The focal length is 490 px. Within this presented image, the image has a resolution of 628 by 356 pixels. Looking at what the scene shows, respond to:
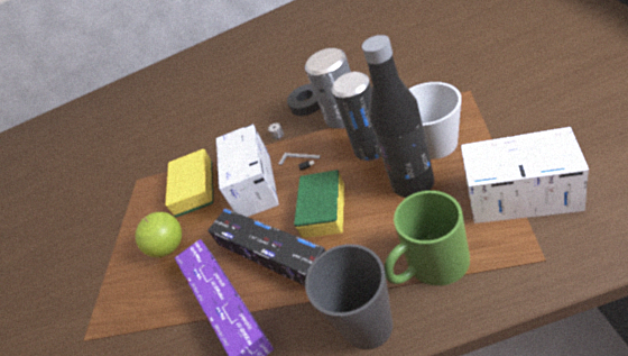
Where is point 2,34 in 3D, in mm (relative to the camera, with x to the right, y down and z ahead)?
(-746, -344, 1107)

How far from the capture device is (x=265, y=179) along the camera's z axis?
0.712 metres

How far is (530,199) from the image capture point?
22.75 inches

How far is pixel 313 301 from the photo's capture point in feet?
1.621

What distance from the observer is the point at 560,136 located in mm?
577

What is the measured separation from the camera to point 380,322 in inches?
20.23

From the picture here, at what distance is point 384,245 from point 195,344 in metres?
0.275

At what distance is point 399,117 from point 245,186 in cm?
25.4

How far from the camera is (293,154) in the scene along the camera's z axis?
0.808m

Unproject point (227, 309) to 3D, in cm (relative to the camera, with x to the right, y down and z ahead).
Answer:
(-10.7, 16.2, 59.7)

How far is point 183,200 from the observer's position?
0.775m

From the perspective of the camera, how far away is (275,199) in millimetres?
735

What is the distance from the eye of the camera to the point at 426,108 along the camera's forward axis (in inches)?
28.63

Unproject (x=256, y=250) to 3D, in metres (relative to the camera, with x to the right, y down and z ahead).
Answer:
(-0.077, 0.097, 0.644)

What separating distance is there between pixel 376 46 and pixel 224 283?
0.347 meters

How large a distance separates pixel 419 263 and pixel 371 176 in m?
0.200

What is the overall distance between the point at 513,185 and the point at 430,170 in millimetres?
118
